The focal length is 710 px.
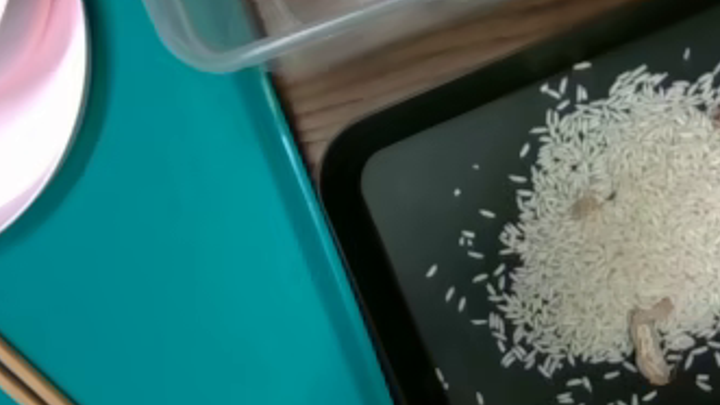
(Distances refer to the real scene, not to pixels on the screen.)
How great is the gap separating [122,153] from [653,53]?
9.04 inches

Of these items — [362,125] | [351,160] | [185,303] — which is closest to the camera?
[362,125]

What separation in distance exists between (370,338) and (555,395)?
0.086 meters

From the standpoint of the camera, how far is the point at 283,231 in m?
0.309

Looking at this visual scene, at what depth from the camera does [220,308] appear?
1.030 feet

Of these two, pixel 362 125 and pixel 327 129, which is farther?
pixel 327 129

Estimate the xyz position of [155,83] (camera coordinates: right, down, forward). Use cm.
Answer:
(-9.0, -5.2, 31.6)

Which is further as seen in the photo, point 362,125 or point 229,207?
point 229,207

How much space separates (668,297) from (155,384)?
0.227m

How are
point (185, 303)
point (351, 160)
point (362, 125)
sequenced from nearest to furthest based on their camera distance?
point (362, 125), point (351, 160), point (185, 303)

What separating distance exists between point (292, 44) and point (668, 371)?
0.200 m

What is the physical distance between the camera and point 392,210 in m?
0.303

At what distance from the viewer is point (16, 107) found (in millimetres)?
319

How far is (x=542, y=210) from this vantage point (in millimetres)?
293

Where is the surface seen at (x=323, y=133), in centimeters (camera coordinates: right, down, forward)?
(-1.6, -2.9, 30.9)

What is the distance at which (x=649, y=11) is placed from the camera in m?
0.274

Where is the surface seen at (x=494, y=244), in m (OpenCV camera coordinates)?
(0.057, 0.018, 0.297)

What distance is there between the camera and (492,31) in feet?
0.978

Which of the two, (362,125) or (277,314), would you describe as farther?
(277,314)

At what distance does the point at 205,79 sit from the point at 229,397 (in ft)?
0.466

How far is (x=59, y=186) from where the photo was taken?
0.323 m

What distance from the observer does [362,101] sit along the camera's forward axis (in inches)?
12.05

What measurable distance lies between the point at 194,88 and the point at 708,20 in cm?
21.3
